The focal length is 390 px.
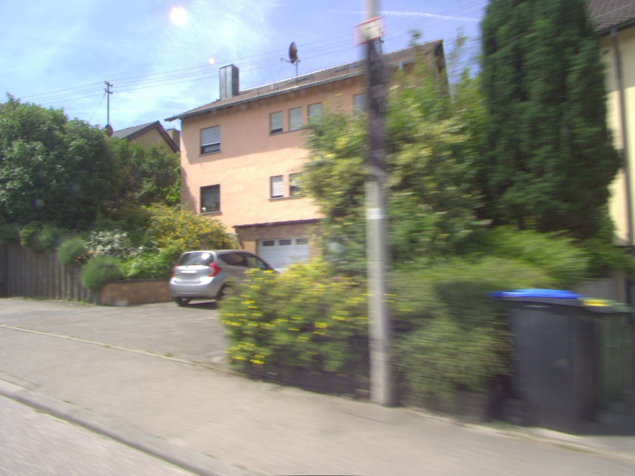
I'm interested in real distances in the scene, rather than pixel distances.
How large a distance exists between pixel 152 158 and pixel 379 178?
1828 cm

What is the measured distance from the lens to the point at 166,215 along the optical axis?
1429 centimetres

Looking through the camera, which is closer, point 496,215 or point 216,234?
point 496,215

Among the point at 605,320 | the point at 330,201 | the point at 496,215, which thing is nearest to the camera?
the point at 605,320

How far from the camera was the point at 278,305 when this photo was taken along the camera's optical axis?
13.4 feet

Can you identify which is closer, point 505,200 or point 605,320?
point 605,320

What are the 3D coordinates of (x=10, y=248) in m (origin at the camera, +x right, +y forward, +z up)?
(-9.72, 12.34, -0.33)

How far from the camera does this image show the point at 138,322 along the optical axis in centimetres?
757

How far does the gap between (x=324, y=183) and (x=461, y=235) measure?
2219mm

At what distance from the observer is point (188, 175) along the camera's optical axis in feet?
64.3

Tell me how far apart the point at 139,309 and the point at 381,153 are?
27.0 feet

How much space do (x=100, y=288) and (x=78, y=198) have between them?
12.6 ft

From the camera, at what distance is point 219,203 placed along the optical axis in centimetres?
2192

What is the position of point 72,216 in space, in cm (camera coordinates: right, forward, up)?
(-813, 1290, 67)

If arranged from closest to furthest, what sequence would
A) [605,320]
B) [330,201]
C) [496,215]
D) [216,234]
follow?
[605,320] → [330,201] → [496,215] → [216,234]

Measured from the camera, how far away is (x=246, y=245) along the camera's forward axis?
15.5 meters

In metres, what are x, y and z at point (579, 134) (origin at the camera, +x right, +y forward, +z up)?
(4.00, 5.99, 1.52)

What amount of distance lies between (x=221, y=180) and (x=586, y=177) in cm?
1540

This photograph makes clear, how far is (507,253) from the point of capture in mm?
5393

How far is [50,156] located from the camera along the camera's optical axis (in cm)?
1184

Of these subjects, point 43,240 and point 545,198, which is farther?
point 43,240

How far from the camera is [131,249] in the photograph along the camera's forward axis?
1195cm

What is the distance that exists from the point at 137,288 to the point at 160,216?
3.60 m
